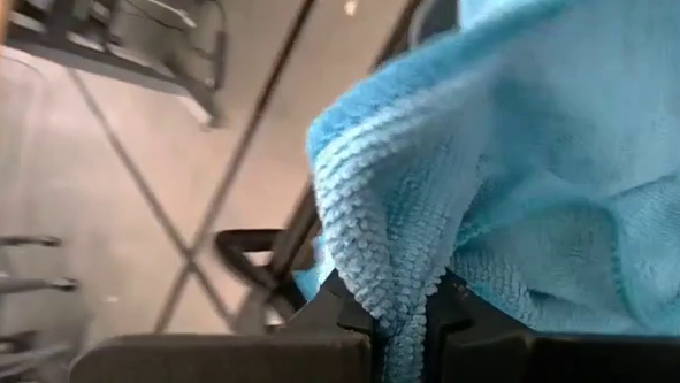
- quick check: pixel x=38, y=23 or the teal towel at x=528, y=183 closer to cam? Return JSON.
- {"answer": "teal towel at x=528, y=183"}
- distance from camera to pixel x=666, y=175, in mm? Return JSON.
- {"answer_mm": 147}
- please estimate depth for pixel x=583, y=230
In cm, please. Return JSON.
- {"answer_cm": 14.0}
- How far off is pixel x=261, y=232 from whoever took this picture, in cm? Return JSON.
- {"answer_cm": 42.7}
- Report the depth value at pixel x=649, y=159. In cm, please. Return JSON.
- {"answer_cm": 14.4}
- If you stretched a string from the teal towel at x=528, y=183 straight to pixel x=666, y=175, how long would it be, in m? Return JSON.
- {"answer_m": 0.068}
